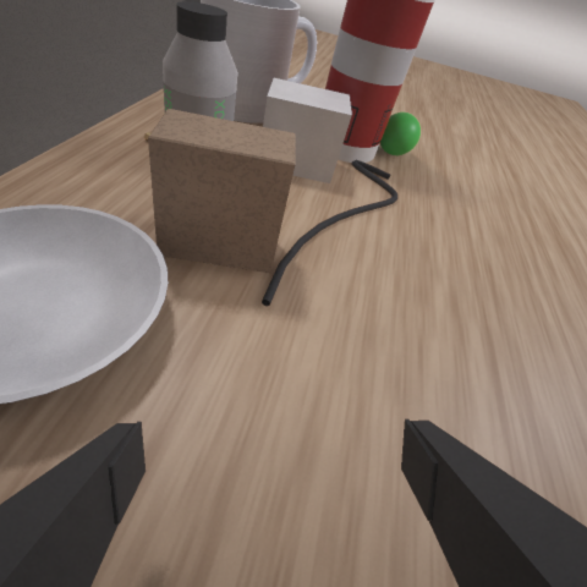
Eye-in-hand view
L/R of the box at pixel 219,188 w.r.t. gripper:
Left
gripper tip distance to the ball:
33.2 cm
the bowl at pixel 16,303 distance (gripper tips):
14.2 cm
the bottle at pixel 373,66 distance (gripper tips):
29.9 cm
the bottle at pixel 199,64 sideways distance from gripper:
Left: 4.4 cm
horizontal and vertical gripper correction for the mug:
Left: 0.8 cm and up: 21.0 cm
